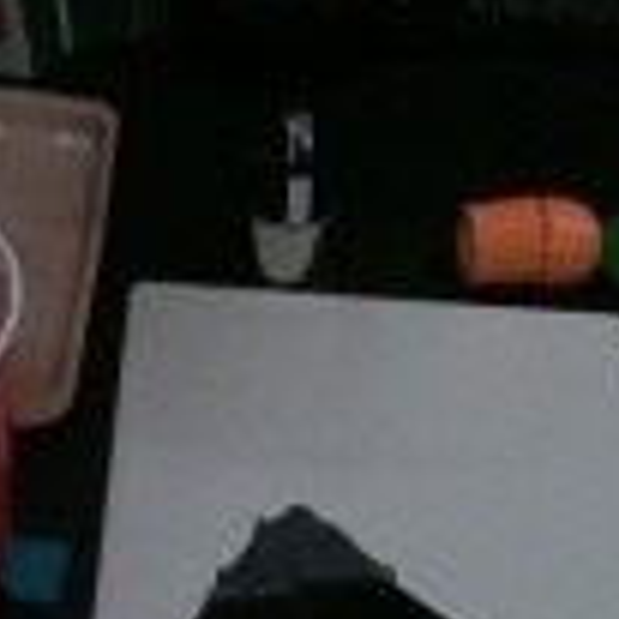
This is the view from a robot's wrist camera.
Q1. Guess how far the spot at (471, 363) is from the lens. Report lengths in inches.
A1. Close to 18.4 inches.

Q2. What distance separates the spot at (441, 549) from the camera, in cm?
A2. 39.1 centimetres.

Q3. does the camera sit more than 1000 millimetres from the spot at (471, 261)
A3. No.

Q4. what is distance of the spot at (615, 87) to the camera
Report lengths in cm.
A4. Depth: 66.2 centimetres.

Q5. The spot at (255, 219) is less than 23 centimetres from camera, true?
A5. No.

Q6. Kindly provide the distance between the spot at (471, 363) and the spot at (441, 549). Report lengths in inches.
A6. Close to 3.8 inches.

